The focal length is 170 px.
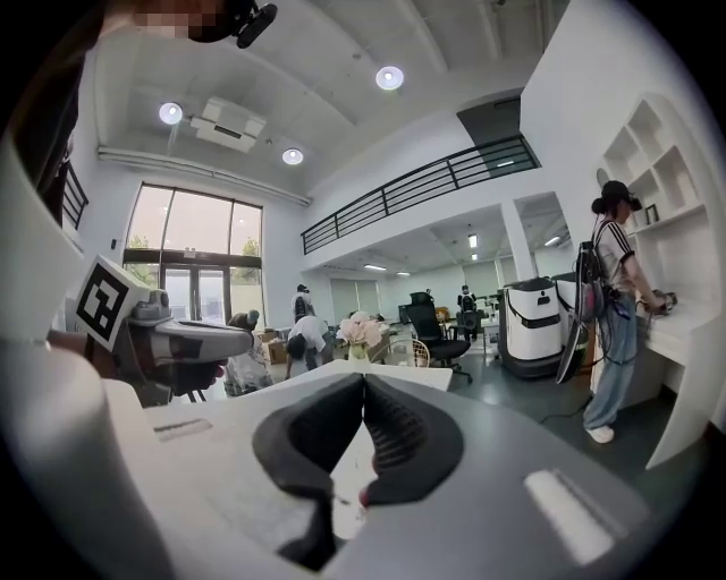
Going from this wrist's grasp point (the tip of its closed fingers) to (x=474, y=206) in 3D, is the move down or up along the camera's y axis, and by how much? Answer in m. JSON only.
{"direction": "up", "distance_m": 1.447}

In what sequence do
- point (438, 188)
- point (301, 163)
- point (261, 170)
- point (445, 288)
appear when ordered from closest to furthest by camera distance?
point (438, 188)
point (261, 170)
point (301, 163)
point (445, 288)

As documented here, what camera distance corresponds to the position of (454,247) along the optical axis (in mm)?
4853

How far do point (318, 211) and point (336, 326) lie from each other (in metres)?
3.912

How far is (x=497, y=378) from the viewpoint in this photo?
157.8 cm

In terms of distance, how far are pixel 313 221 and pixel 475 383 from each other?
5639mm

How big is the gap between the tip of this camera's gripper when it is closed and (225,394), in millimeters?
3063

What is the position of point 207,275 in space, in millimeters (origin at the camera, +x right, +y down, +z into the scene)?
(-3993, -367, 3446)

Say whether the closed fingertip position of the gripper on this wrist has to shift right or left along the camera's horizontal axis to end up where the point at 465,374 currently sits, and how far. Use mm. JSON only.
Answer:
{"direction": "right", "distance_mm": 1263}

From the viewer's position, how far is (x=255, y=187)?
404.6cm

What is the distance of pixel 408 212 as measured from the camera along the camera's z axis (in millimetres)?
3129

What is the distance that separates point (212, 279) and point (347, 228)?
149.12 inches

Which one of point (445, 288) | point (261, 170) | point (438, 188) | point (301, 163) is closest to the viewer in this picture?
point (438, 188)

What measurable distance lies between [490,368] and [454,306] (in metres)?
4.792

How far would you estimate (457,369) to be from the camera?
1992mm

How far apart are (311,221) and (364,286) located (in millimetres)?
3353

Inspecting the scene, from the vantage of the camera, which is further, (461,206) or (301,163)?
(301,163)

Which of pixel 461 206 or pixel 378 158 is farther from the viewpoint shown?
pixel 378 158

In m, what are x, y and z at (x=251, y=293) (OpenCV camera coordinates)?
(-3.181, 0.105, 4.320)

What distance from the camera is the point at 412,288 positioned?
6887mm

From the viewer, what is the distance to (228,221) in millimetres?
3860

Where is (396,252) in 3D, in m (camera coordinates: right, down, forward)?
(0.958, -1.142, 4.991)

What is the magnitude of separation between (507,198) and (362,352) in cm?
322.5

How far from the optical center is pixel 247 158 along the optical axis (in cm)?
363.0

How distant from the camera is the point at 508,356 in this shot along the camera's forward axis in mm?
1606

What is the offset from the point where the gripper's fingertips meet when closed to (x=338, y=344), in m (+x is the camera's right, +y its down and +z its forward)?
(-0.854, 1.786, 5.457)

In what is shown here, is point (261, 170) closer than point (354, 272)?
Yes
